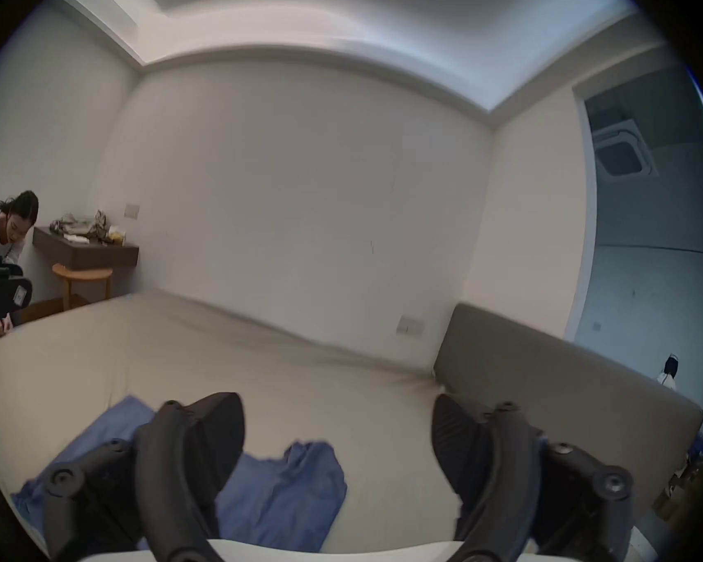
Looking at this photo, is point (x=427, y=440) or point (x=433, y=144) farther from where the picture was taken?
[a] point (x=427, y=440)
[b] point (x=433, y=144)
[b]
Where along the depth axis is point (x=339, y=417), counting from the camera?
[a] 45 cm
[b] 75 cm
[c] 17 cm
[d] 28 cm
[b]
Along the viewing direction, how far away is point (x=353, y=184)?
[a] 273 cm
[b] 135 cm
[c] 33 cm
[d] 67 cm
[b]
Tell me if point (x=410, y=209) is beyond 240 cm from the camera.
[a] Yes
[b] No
[b]
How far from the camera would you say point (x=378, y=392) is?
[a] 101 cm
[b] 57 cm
[a]
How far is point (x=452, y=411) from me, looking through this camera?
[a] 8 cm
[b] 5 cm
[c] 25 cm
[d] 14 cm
[a]
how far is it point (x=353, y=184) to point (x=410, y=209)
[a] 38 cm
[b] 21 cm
[a]
